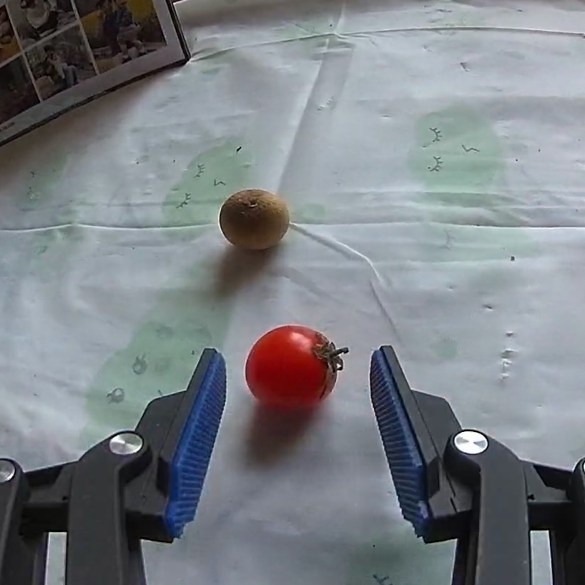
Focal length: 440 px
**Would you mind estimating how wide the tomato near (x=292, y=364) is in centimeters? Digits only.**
2.7

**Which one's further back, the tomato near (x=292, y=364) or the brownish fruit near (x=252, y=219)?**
brownish fruit

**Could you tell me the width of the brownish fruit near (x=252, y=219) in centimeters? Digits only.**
2.8

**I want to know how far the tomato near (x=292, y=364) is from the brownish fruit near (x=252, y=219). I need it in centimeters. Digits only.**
6.7

